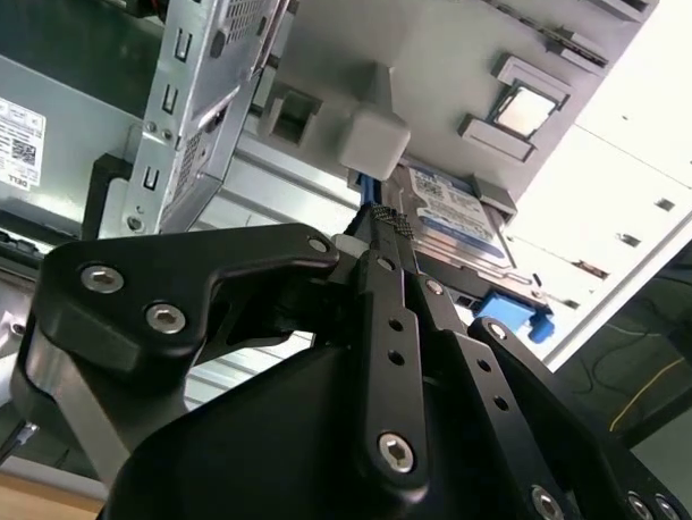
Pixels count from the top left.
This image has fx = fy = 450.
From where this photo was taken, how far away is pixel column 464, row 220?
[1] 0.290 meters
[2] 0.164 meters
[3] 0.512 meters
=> 1
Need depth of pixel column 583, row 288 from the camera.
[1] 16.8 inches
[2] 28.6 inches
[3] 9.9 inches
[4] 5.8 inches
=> 1
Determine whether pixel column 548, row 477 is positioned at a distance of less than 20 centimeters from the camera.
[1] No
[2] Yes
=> 2
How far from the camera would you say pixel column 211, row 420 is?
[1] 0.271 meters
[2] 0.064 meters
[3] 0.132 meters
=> 2
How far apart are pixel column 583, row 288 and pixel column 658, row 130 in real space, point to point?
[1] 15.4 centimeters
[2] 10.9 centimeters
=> 1
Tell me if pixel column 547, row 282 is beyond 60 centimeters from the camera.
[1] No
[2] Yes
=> 1
